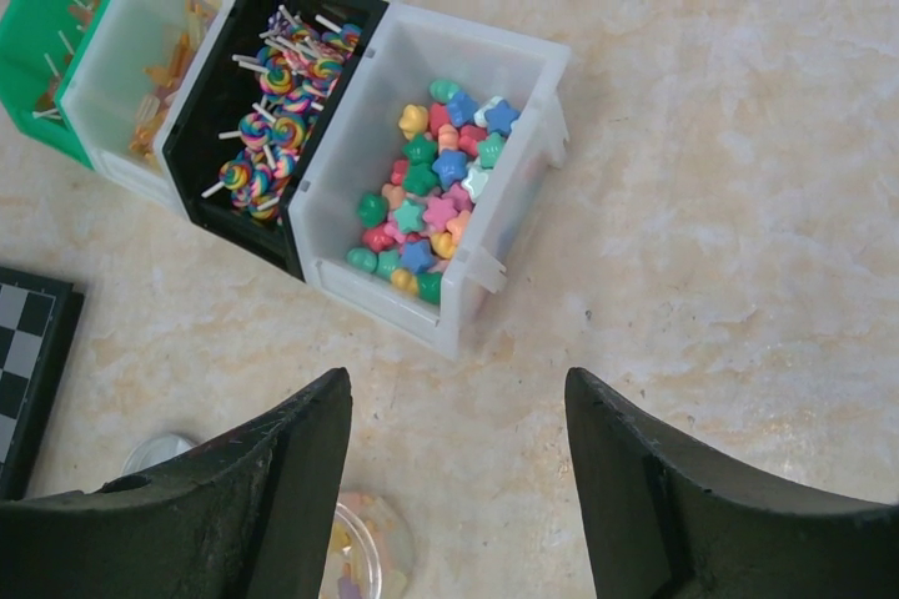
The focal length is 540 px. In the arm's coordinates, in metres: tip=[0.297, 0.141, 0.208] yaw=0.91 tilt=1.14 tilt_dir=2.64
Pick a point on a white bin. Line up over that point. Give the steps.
White bin: at (430, 46)
Where the gripper would land: (568, 409)
Gap right in the image ~ -0.066 m
Gap up in the image ~ 0.220 m
Image right, in the arm's axes = (cos(yaw), sin(yaw)) = (cos(0.91), sin(0.91)) = (0.614, 0.790)
Image up, in the arm's axes = (-sin(yaw), cos(yaw)) = (-0.790, 0.614)
Move = gap right * image right + gap up * image up = -0.066 * (0.614, 0.790) + 0.220 * (-0.790, 0.614) = (-0.214, 0.083) m
Goal = tip + move = (0.297, 0.141) + (-0.214, 0.083) = (0.083, 0.224) m
Distance to move = sqrt((-0.214)**2 + 0.083**2) = 0.230 m
Lined up to begin with (within 0.02 m)? 0.230 >= 0.02, so no
